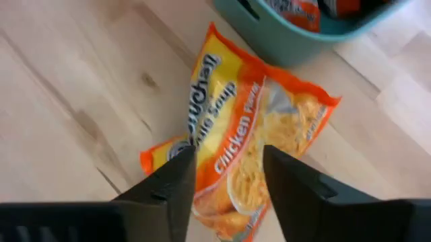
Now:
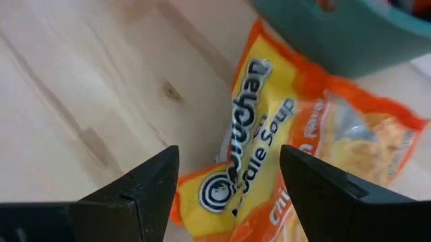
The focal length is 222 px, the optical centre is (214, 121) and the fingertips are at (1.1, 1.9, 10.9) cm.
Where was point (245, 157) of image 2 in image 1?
[198, 126]
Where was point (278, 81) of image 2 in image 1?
[224, 69]
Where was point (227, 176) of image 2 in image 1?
[188, 142]
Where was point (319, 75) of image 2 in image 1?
[258, 65]
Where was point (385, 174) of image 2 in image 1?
[304, 138]
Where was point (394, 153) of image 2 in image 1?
[311, 122]
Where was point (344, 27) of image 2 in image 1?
[270, 31]
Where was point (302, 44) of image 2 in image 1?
[251, 40]
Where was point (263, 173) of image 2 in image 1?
[210, 136]
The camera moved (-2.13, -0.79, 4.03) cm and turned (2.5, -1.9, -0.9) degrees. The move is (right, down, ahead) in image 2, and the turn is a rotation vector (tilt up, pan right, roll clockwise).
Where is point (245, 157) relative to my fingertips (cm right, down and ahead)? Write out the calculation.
Same point in image 1: (198, 126)
Lens distortion: small
With the camera's turn undone = (198, 126) rotated by (-2.5, 1.9, 0.9) degrees = (205, 135)
Disparity in x = 205 - 245 = -40 px
Pixels from centre = 205 - 214 = -9 px
Depth = (focal length * move right - pixels from centre * move ahead) / disparity = (222 * (-2.13) - (-9) * 4.03) / (-40) = (-472.86 - (-36.27)) / (-40) = -436.59 / (-40) = 10.9 cm
Right of the camera = (x - centre x) * depth / focal length = (245 - 214) * 10.9 / 222 = 1.5 cm
Down from the camera = (y - centre y) * depth / focal length = (157 - 121) * 10.9 / 222 = 1.8 cm
Offset = (right, down, depth) - fingertips = (1.5, 1.8, 10.9) - (1.1, 1.9, 10.9) = (0.4, -0.1, 0.0) cm
Between the fingers? yes
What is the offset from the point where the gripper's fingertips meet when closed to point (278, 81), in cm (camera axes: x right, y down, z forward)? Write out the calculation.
Same point in image 1: (224, 69)
Lens distortion: small
With the camera's turn undone = (224, 69) rotated by (-2.5, 1.9, 0.9) degrees = (232, 79)
Disparity in x = 232 - 278 = -46 px
Pixels from centre = 232 - 214 = 18 px
Depth = (focal length * move right - pixels from centre * move ahead) / disparity = (222 * (-2.13) - 18 * 4.03) / (-46) = (-472.86 - 72.54) / (-46) = -545.4 / (-46) = 11.9 cm
Right of the camera = (x - centre x) * depth / focal length = (278 - 214) * 11.9 / 222 = 3.4 cm
Down from the camera = (y - centre y) * depth / focal length = (81 - 121) * 11.9 / 222 = -2.1 cm
Offset = (right, down, depth) - fingertips = (3.4, -2.1, 11.9) - (1.1, 1.9, 10.9) = (2.3, -4.0, 1.0) cm
Between the fingers? no
